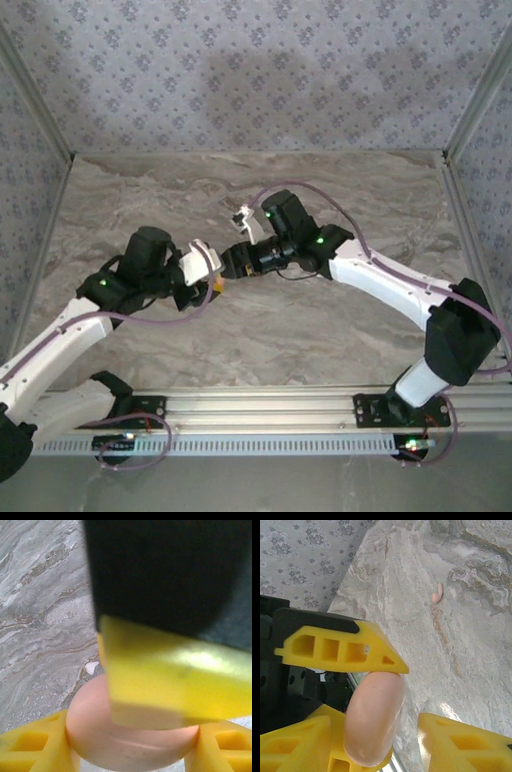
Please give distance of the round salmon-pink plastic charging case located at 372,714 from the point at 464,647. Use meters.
Approximately 0.235 m.
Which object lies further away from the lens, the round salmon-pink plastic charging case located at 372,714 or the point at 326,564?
The point at 326,564 is the farther one.
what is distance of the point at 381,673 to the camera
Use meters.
I'd estimate 0.099 m.
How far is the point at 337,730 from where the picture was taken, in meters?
0.114 m, roughly.
